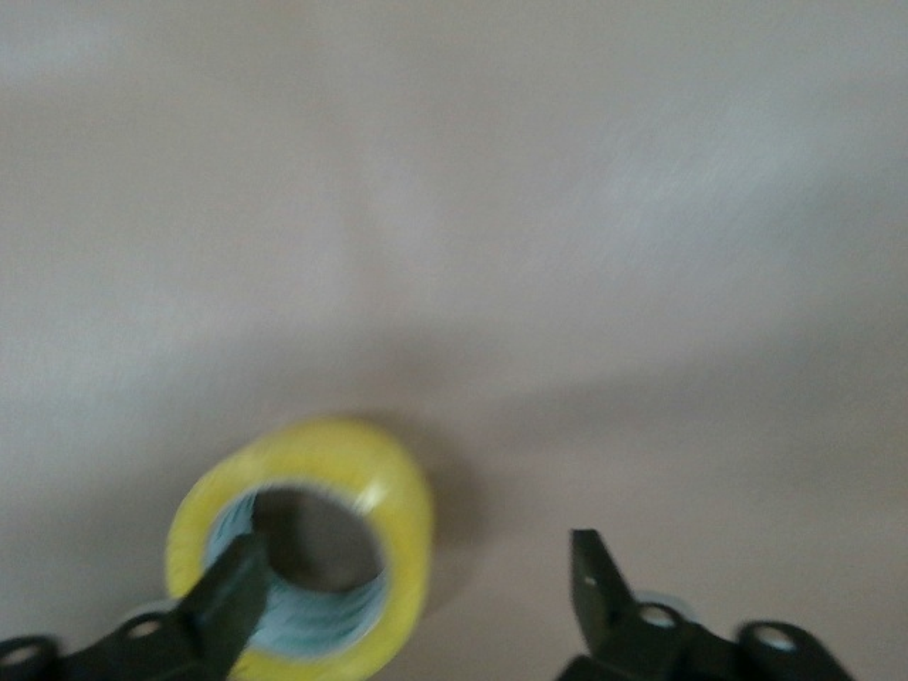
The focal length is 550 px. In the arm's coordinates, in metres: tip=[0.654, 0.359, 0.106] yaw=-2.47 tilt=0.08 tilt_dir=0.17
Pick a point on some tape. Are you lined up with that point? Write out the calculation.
Tape: at (376, 490)
Going straight down, the gripper lands at: (446, 452)
Offset right in the image ≈ -0.024 m
Offset up in the image ≈ -0.003 m
Image right, in the arm's axes = (cos(yaw), sin(yaw)) = (cos(-2.47), sin(-2.47)) = (-0.783, -0.622)
Image up, in the arm's axes = (-sin(yaw), cos(yaw)) = (0.622, -0.783)
Move = offset right × image right + offset up × image up = -0.024 × (-0.783, -0.622) + (-0.003) × (0.622, -0.783) = (0.017, 0.017) m
New position = tip + move = (0.654, 0.359) + (0.017, 0.017) = (0.671, 0.376) m
Distance to move = √(0.017² + 0.017²) = 0.024 m
Lined up (within 0.02 m)? 0.024 ≥ 0.02, so no
